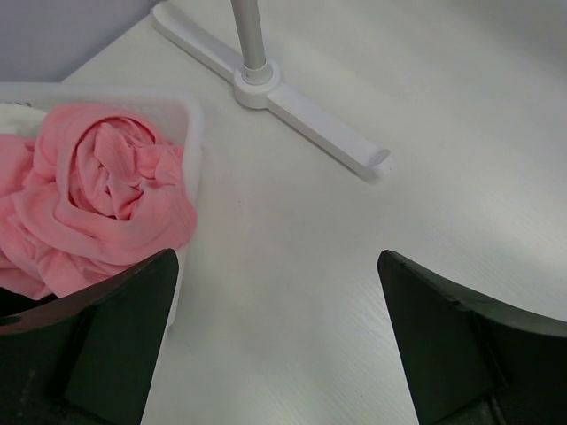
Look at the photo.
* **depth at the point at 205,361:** 334 millimetres
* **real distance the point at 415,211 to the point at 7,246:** 358 millimetres
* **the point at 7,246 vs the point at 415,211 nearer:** the point at 7,246
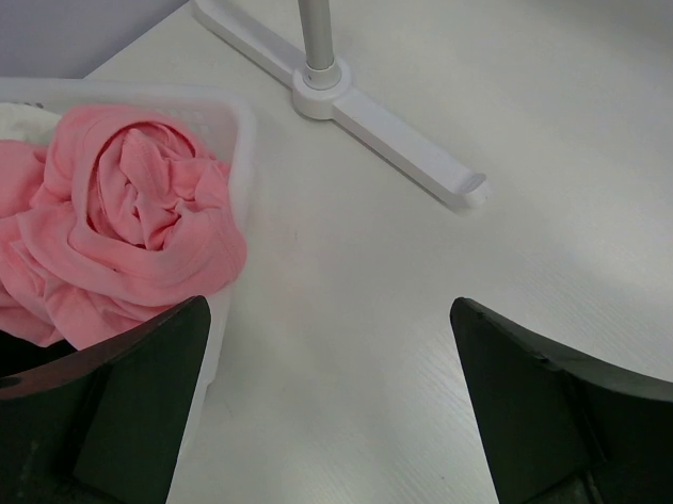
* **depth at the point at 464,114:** 388 millimetres
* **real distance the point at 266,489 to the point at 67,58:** 465 millimetres
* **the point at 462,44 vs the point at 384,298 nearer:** the point at 384,298
